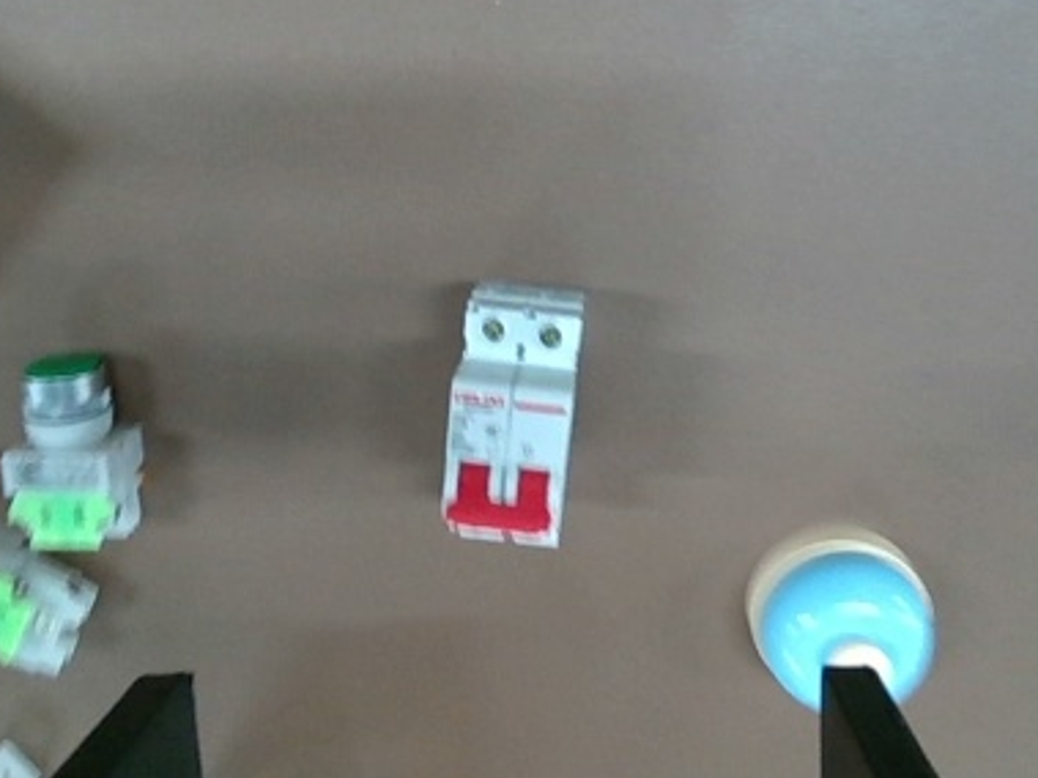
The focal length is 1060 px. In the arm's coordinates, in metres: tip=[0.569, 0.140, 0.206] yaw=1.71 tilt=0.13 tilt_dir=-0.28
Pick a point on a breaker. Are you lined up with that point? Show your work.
Breaker: pixel (516, 415)
Going straight down, the gripper lands at: (565, 376)
Offset right in the image ≈ -0.013 m
Offset up in the image ≈ -0.008 m
Image right, in the arm's axes = (cos(yaw), sin(yaw)) = (cos(1.71), sin(1.71)) = (-0.139, 0.990)
Image up, in the arm's axes = (-sin(yaw), cos(yaw)) = (-0.990, -0.139)
Move = offset right × image right + offset up × image up = -0.013 × (-0.139, 0.990) + (-0.008) × (-0.990, -0.139) = (0.010, -0.012) m
New position = tip + move = (0.569, 0.140) + (0.010, -0.012) = (0.579, 0.128) m
Distance to move = √(0.010² + (-0.012)²) = 0.016 m
Lined up (within 0.02 m)? 0.016 < 0.02, so yes
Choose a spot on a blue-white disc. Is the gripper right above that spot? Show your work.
Blue-white disc: pixel (842, 623)
Going straight down, the gripper lands at: (565, 376)
Offset right in the image ≈ 0.092 m
Offset up in the image ≈ -0.095 m
Image right, in the arm's axes = (cos(yaw), sin(yaw)) = (cos(1.71), sin(1.71)) = (-0.139, 0.990)
Image up, in the arm's axes = (-sin(yaw), cos(yaw)) = (-0.990, -0.139)
Move = offset right × image right + offset up × image up = 0.092 × (-0.139, 0.990) + (-0.095) × (-0.990, -0.139) = (0.081, 0.104) m
New position = tip + move = (0.569, 0.140) + (0.081, 0.104) = (0.650, 0.244) m
Distance to move = √(0.081² + 0.104²) = 0.132 m
Lined up (within 0.02 m)? 0.132 ≥ 0.02, so no
